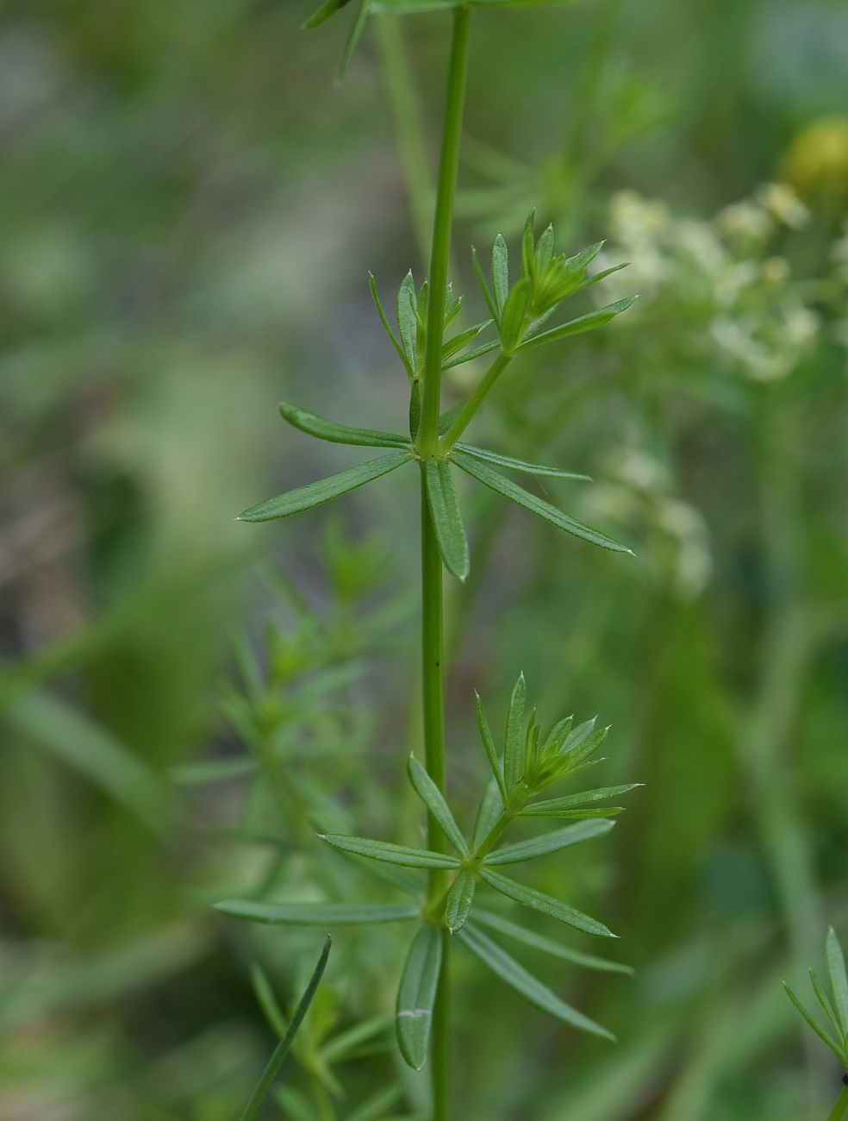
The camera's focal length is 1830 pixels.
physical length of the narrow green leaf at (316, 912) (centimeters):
1.8
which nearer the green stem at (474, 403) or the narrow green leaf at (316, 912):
green stem
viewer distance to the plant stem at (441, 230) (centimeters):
13.7
